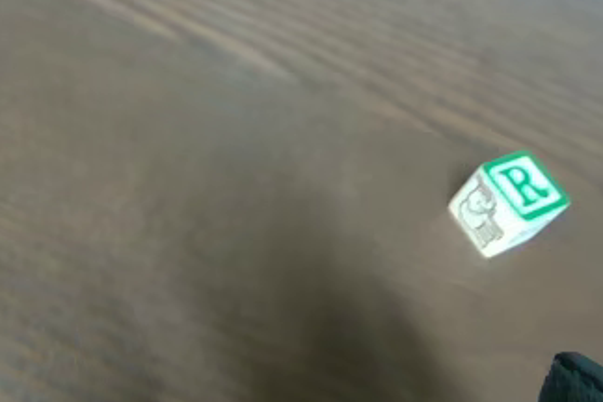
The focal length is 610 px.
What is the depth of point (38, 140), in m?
0.25
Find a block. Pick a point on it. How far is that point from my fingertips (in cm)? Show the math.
Where the fingertips would meet: at (251, 384), depth ≈ 9.5 cm
Block: at (510, 198), depth ≈ 24.5 cm
Ahead = object depth - fingertip depth = 24.5 - 9.5 = 15.0 cm
Right of the fingertips ≈ 10.4 cm
Down from the fingertips ≈ -2.2 cm
Total distance = √(ahead² + right² + down²) = √(15.0² + 10.4² + (-2.2)²) = 18.4 cm
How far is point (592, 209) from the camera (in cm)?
29.3
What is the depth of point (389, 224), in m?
0.26
